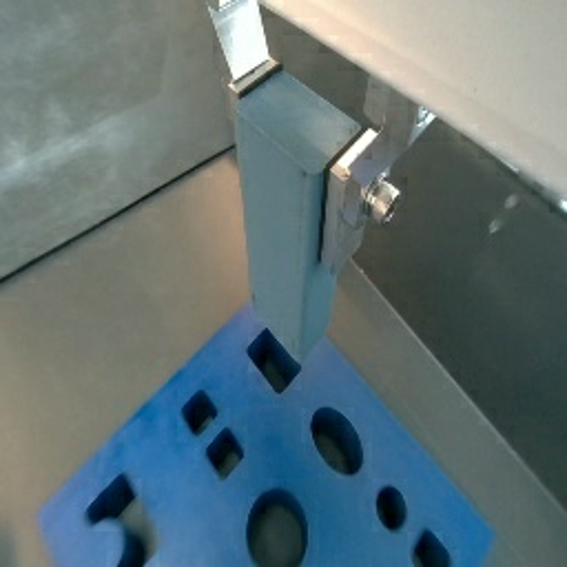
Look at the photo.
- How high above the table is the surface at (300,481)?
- around 4.9 cm
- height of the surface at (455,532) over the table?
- around 4.9 cm
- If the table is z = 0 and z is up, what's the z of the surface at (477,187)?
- around 12.3 cm
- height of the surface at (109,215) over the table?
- around 0.0 cm
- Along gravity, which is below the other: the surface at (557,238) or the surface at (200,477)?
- the surface at (200,477)
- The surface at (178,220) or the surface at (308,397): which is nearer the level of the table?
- the surface at (178,220)
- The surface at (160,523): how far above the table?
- around 4.9 cm
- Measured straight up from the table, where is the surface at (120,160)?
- around 3.2 cm
